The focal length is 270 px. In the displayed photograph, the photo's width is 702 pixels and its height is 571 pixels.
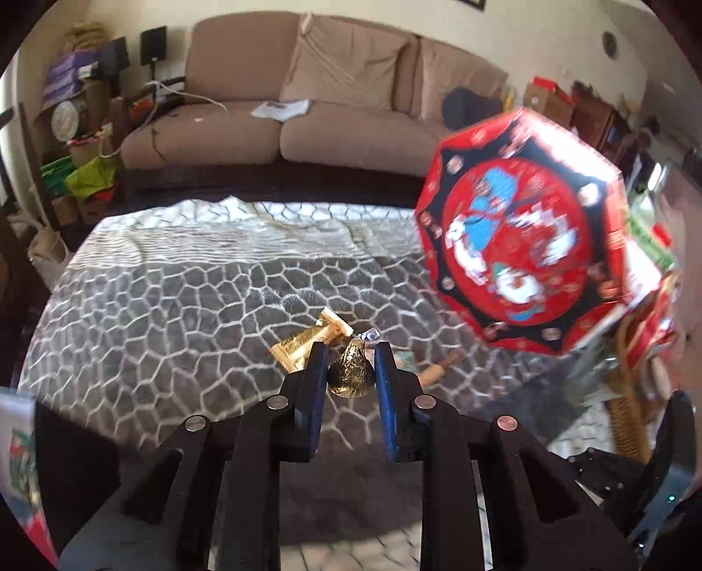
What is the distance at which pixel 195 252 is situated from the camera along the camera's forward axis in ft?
1.094

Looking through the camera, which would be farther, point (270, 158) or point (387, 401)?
point (270, 158)

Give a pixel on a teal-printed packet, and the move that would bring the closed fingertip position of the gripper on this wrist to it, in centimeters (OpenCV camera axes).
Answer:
[405, 359], offset (5.9, 4.5, 14.3)

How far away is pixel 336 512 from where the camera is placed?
16.8 centimetres

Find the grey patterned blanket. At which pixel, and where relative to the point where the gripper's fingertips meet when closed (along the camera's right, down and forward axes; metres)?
[184, 315], offset (-0.190, 0.003, 0.138)

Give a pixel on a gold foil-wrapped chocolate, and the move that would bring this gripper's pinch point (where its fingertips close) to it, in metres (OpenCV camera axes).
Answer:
[352, 379], offset (0.002, 0.006, -0.019)

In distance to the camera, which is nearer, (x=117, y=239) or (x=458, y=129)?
(x=117, y=239)

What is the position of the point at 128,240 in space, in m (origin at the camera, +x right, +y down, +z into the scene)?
(-0.347, -0.066, 0.319)

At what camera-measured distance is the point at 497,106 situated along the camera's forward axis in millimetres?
1104

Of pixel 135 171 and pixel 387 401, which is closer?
pixel 387 401

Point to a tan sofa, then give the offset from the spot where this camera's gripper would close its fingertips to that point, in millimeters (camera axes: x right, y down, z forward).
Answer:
(307,119), offset (-144, -595, 671)

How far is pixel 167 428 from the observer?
0.604ft

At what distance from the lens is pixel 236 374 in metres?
0.239

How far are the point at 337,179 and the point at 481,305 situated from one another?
2.430 ft

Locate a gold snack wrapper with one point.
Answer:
(307, 344)

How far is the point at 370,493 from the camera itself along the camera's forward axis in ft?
0.601

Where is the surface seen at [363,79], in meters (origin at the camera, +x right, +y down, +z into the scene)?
(0.066, -0.943, 0.997)

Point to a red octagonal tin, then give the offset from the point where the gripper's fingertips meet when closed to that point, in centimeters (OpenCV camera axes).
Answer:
[521,259], offset (17.5, -5.9, 10.4)

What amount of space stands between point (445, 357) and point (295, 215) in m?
0.307

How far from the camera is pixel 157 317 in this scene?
0.257 m

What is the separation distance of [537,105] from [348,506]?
232.6 centimetres

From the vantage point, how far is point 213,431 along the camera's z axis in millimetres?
68

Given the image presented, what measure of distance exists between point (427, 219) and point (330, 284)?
0.146m
